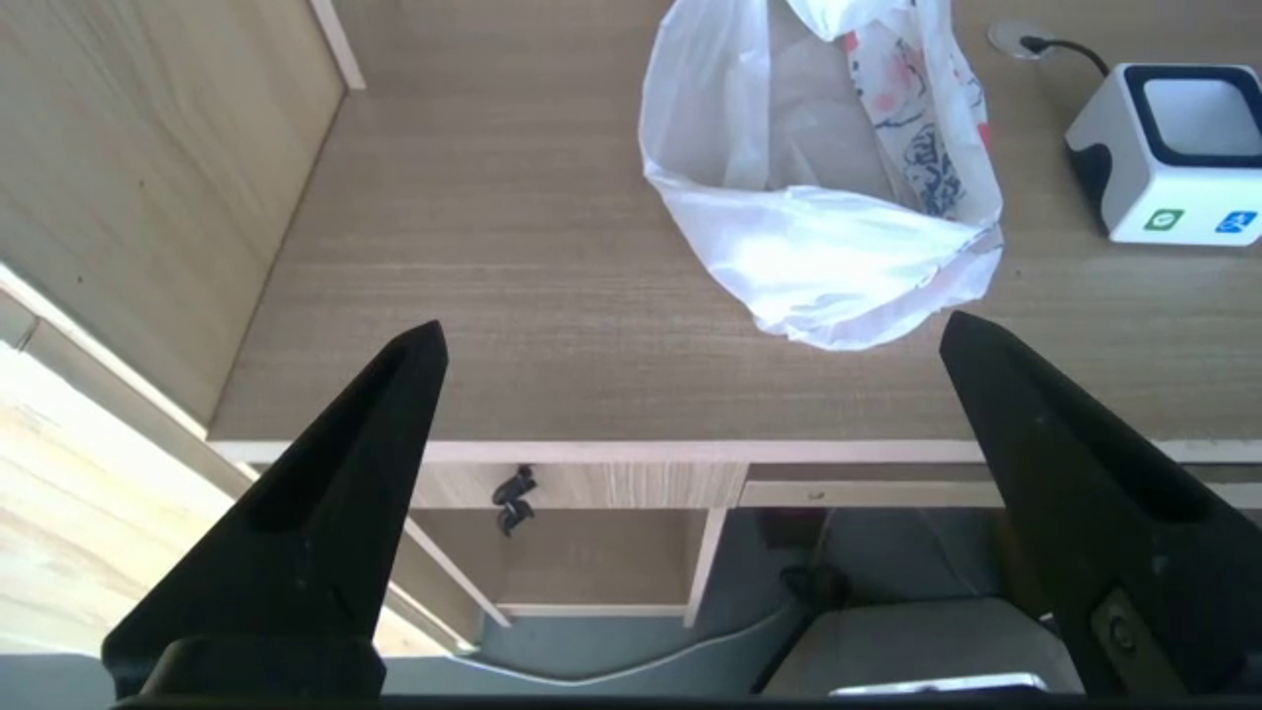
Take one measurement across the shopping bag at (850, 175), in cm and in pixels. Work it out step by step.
Actual size ~ 21.4 cm
Endpoints: (643, 175), (994, 175)
Size in pixels = 994 - 643 = 351 px
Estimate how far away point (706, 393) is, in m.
0.375
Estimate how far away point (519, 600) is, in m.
0.887
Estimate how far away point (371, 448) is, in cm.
9.7
